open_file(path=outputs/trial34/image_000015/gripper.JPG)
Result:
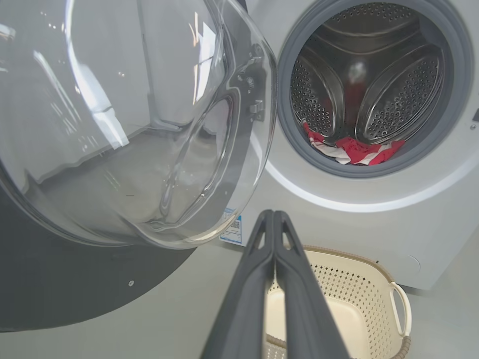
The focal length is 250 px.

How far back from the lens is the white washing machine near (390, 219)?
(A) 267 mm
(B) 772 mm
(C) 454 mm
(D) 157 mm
C
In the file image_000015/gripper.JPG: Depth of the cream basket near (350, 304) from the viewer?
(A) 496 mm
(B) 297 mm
A
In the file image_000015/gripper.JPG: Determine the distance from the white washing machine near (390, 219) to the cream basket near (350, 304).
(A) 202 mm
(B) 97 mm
A
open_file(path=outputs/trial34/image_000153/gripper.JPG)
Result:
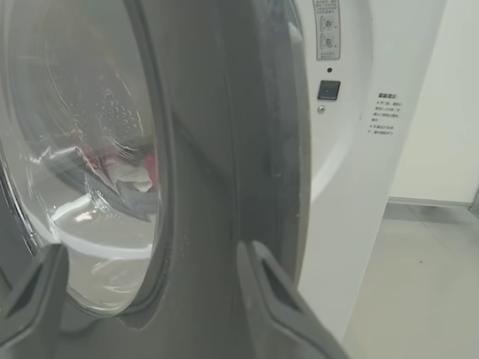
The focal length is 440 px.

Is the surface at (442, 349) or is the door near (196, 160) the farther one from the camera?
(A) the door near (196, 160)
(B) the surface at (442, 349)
B
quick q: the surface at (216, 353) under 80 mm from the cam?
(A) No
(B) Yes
A
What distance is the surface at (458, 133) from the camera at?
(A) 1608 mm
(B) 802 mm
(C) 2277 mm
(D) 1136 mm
D
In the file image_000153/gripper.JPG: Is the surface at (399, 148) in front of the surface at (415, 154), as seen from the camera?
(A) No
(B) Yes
B
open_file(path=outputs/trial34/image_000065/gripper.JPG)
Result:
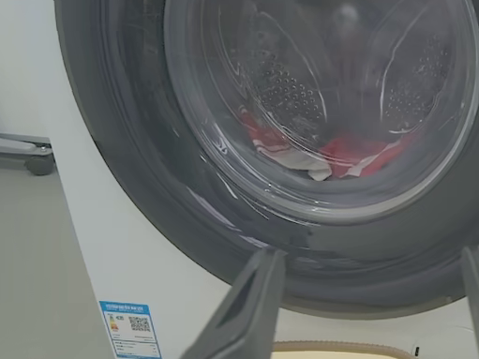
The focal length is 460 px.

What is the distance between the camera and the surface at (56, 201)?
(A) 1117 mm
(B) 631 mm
A
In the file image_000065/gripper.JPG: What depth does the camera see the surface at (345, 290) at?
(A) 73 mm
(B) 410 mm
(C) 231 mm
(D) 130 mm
B
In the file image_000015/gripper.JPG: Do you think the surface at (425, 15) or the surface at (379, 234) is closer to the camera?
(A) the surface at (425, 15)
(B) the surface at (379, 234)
A
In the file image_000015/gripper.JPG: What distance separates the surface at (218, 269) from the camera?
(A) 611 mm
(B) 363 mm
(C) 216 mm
A
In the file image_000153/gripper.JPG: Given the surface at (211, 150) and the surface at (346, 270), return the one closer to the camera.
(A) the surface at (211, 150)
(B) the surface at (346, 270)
A
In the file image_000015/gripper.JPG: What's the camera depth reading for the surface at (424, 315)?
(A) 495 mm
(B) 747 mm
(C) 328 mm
A
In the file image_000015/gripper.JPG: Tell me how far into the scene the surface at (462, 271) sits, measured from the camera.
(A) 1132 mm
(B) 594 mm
B
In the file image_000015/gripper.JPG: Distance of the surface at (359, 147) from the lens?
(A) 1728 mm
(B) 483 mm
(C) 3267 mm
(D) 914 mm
B
